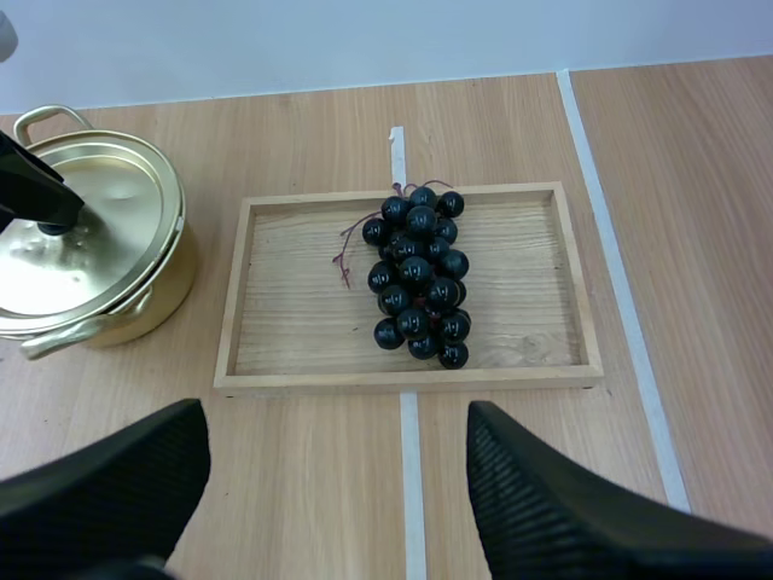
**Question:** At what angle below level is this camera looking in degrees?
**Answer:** 63

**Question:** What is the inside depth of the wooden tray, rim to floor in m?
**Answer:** 0.016

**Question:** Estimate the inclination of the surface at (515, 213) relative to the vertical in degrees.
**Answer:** 89

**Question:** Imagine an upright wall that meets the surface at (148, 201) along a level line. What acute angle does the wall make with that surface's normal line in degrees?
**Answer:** 5

